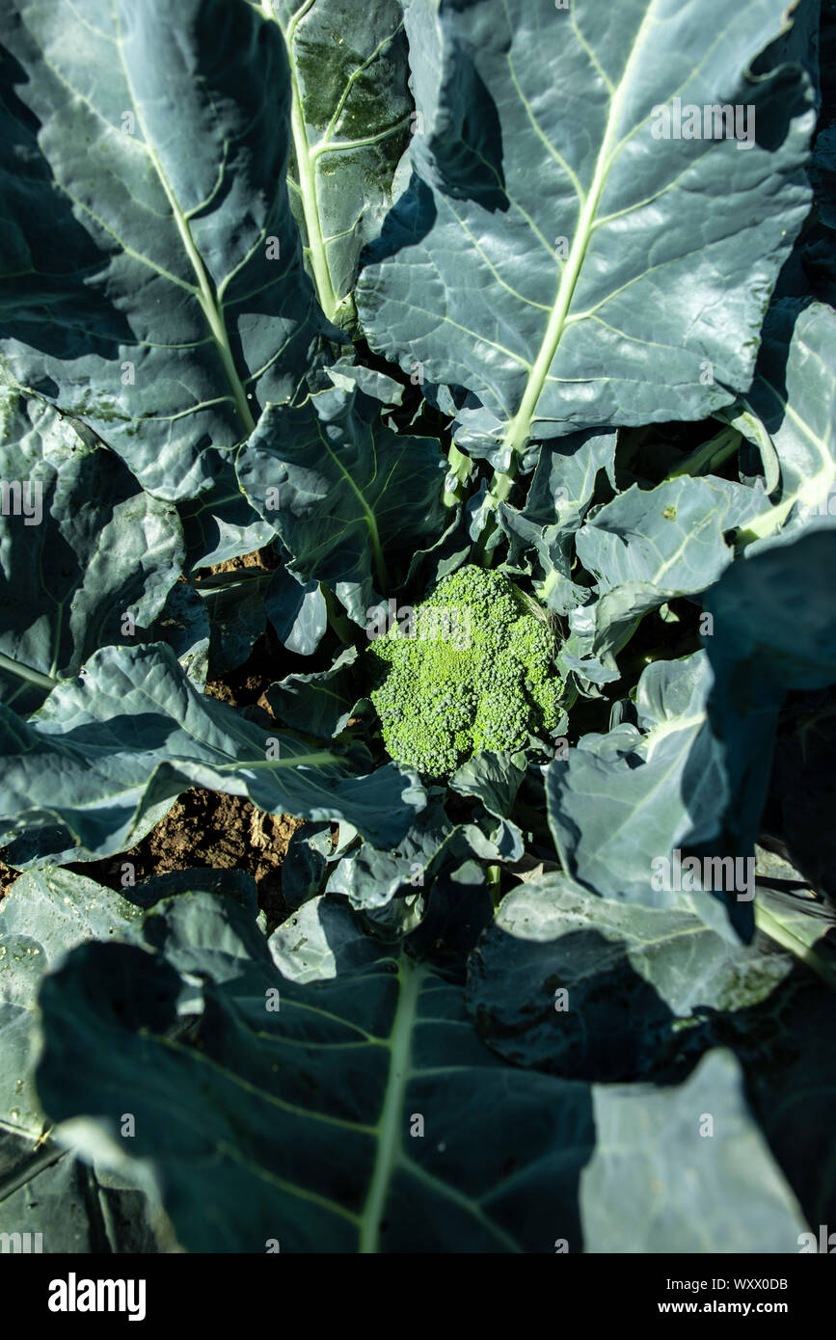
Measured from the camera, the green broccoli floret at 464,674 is 59.2 cm away.
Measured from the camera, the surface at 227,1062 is 37.6 cm away.
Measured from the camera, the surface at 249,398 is 53.7 cm away.
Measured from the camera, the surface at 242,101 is 42.8 cm away.
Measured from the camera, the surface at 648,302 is 49.4 cm away.
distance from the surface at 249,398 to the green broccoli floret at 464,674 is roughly 20.8 cm
